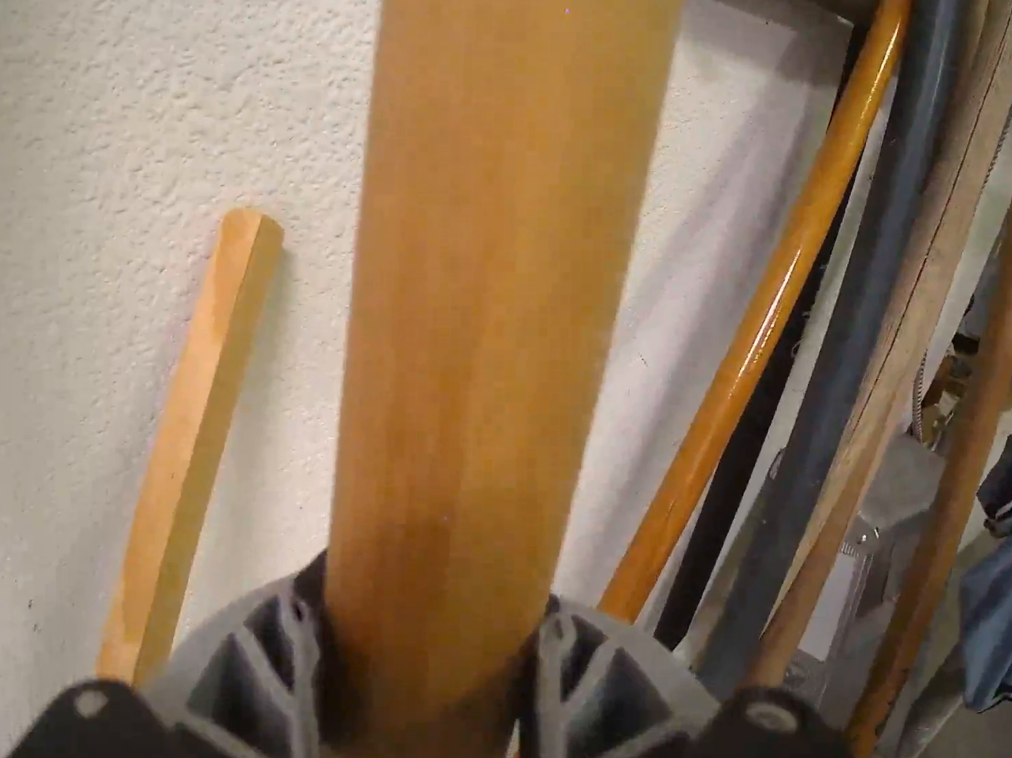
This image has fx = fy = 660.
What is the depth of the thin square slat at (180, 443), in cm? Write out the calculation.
True size ≈ 2.6 cm
Endpoints: (155, 436), (222, 455)
Size in the image = √((222 − 155)² + (455 − 436)²) = 70 px
Distance = focal length × true size ÷ size in the image = 660 × 2.6 ÷ 70 = 24.5 cm
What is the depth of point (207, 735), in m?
0.079
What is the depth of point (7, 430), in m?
0.264
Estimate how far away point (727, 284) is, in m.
0.492
